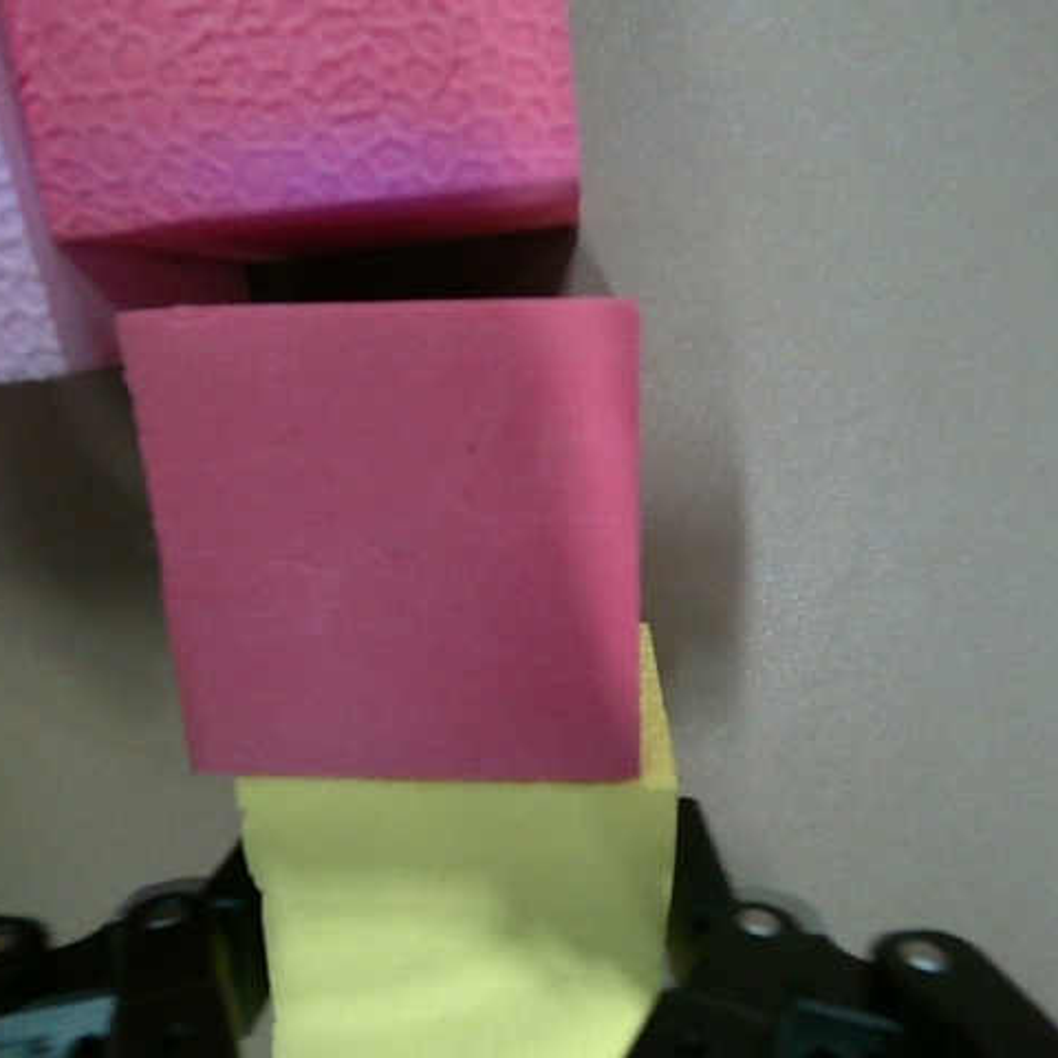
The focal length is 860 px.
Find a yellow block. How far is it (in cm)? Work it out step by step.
Pixel: (448, 920)
Edge pixels: (265, 895), (673, 837)
Size in the image = √((673 − 265)² + (895 − 837)²) = 412 px
True size ≈ 5.8 cm
Depth = focal length × true size / size in the image = 860 × 5.8 / 412 = 12.1 cm
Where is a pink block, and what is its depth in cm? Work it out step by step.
Pixel: (393, 486)
Edge pixels: (159, 541), (638, 541)
Size in the image = 638 − 159 = 479 px
True size ≈ 5.6 cm
Depth = focal length × true size / size in the image = 860 × 5.6 / 479 = 10.1 cm
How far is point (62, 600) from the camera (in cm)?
17.2
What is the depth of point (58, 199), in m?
0.092
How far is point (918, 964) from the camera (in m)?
0.103
